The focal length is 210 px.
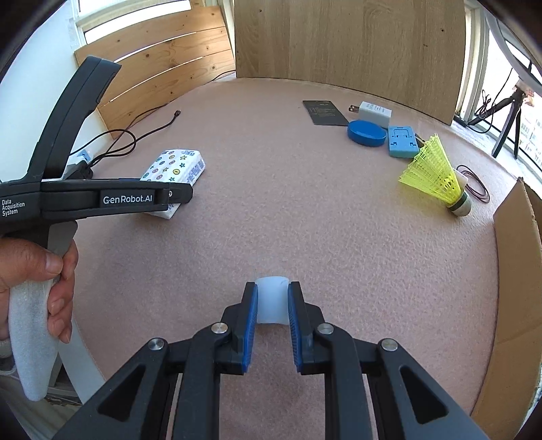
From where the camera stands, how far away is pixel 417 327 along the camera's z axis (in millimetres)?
104

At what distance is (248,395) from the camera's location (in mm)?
96

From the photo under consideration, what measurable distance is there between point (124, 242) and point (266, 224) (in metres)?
0.14

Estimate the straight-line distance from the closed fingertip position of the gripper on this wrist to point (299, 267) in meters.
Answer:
0.03

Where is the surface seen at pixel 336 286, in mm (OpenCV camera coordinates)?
(43, 34, 130)

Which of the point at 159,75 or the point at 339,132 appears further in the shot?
the point at 159,75

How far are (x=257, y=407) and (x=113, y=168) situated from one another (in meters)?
0.38

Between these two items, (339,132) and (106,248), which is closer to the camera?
(106,248)

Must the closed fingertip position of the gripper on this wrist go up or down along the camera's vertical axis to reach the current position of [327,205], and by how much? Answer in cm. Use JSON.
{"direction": "up", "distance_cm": 6.0}

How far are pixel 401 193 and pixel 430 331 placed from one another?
0.413 ft

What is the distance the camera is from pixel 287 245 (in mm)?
151

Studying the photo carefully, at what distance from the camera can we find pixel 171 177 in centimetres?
17.4

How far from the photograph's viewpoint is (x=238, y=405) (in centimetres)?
9.3

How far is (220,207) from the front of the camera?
0.18 meters

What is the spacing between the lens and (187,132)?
11.08 inches

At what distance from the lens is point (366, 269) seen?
133 millimetres

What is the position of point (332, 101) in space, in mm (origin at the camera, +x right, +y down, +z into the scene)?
(106, -231, 297)

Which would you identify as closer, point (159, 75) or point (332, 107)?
point (332, 107)

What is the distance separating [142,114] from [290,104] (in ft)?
1.21

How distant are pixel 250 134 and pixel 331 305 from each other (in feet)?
0.73

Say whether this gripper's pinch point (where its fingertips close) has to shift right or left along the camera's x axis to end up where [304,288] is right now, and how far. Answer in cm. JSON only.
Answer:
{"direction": "right", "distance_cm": 2.0}

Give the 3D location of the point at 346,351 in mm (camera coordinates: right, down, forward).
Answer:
(27, 43, 64)

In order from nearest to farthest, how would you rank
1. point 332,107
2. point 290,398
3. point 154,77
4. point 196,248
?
point 290,398 → point 196,248 → point 332,107 → point 154,77

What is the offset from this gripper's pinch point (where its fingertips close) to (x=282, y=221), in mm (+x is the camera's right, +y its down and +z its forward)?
(7, -46, 34)

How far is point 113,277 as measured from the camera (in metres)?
0.15

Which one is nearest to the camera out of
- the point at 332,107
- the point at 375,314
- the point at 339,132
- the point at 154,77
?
the point at 375,314

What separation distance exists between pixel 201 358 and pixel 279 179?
0.16 metres
